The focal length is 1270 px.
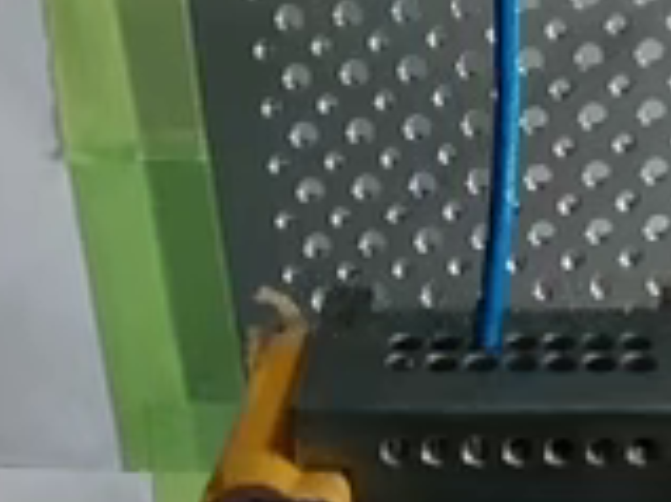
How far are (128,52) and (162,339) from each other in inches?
4.12

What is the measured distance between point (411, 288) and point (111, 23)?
5.40 inches

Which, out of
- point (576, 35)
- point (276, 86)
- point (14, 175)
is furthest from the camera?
point (14, 175)

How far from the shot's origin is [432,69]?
426mm

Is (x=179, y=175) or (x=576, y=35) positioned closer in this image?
(x=576, y=35)

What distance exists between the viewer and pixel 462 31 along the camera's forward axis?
0.420m

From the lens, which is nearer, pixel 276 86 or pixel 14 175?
pixel 276 86

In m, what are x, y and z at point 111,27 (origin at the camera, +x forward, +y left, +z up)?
(0.445, 0.076, 0.077)

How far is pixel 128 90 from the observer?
1.477 feet

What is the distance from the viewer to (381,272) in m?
0.451

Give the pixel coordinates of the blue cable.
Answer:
(508, 86)

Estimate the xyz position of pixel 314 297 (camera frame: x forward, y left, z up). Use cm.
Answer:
(45.7, 0.7, -1.6)

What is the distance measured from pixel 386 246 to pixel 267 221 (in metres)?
0.043

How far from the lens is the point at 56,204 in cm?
46.9

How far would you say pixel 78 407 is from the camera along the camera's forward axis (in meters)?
0.491

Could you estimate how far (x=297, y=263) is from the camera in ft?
1.496

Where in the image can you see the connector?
(521, 394)

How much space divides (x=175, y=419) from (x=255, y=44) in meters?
0.144

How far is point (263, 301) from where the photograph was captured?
45.9 centimetres
